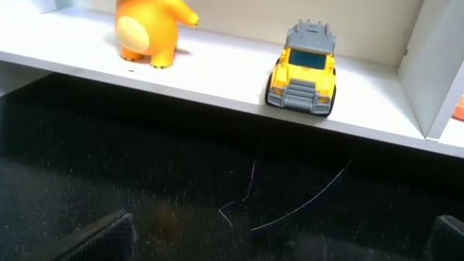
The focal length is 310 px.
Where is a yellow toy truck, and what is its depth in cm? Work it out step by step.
Location: (301, 87)
Edge pixels: (278, 60), (335, 72)
Apparent size = √((335 − 278)² + (72 − 60)²) = 58 px
Actual size ≈ 5.2 cm
Depth = focal length × actual size / apparent size = 310 × 5.2 / 58 = 27.8 cm
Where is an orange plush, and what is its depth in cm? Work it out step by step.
Location: (151, 9)
Edge pixels: (116, 22), (187, 6)
Apparent size = √((187 − 116)² + (22 − 6)²) = 73 px
Actual size ≈ 7.4 cm
Depth = focal length × actual size / apparent size = 310 × 7.4 / 73 = 31.4 cm
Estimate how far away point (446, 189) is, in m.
0.38
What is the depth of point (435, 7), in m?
0.33
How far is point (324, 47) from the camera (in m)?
0.26
